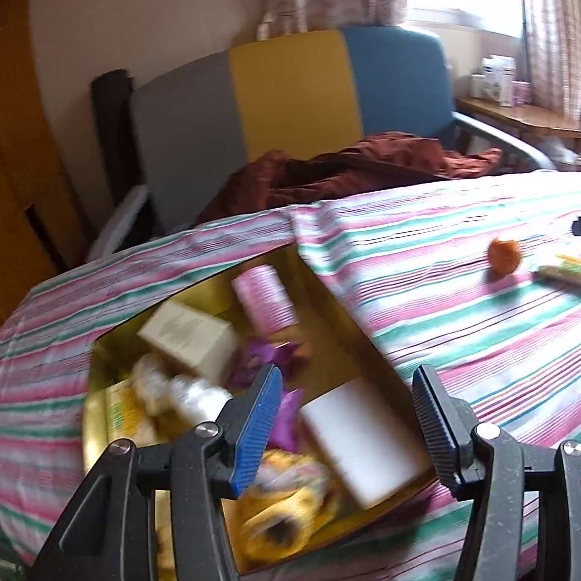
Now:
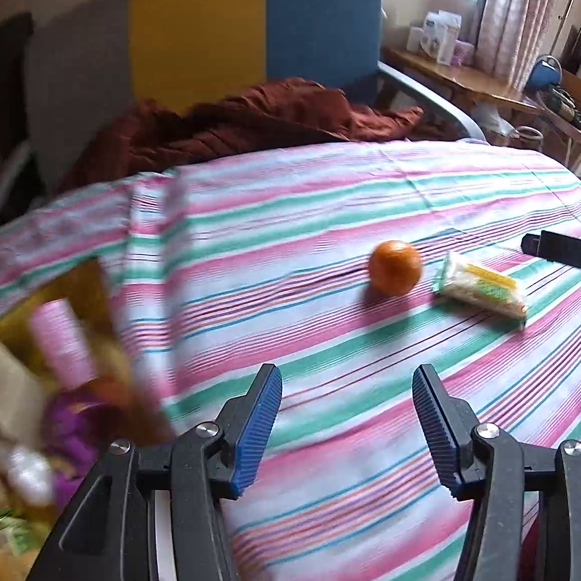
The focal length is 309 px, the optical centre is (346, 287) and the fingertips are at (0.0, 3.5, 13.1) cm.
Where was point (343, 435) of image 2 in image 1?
[486, 357]
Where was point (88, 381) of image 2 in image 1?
[291, 322]
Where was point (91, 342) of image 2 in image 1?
[291, 299]
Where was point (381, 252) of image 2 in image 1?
[494, 242]
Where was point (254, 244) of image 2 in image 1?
[402, 247]
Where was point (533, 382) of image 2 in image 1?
out of view
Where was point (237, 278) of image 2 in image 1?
[395, 267]
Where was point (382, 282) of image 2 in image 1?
[498, 265]
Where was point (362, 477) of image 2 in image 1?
[504, 385]
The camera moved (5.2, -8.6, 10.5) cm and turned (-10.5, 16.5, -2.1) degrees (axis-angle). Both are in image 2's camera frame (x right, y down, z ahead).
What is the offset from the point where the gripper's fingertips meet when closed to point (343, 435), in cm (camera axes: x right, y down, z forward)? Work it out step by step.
Same point in image 1: (486, 357)
Lens distortion: large, but it mostly cancels out here
With the camera's turn undone = (486, 357) rotated by (10.5, -16.5, 2.1) degrees = (385, 299)
Shift in y = 299 - 435 = -136 px
Pixels from centre = 299 - 287 = 12 px
Depth = (focal length × move down - pixels from centre × move ahead) / shift = (309 × (-8.6) - 12 × 10.5) / (-136) = (-2657.4 - 126) / (-136) = -2783.4 / (-136) = 20.5 cm
Right of the camera ≈ -0.2 cm
Down from the camera ≈ 10.7 cm
From the fingertips = (right, down, depth) - fingertips = (-0.2, 10.7, 20.5) - (0.0, 3.5, 13.1) = (-0.2, 7.2, 7.4) cm
Between the fingers? no
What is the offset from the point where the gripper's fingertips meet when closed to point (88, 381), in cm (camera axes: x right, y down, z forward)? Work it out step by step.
Same point in image 1: (291, 322)
Lens distortion: too large to triangulate
Depth ≈ 15.5 cm
Right of the camera ≈ -18.4 cm
Down from the camera ≈ 6.6 cm
From the fingertips = (right, down, depth) - fingertips = (-18.4, 6.6, 15.5) - (0.0, 3.5, 13.1) = (-18.4, 3.1, 2.4) cm
Between the fingers? no
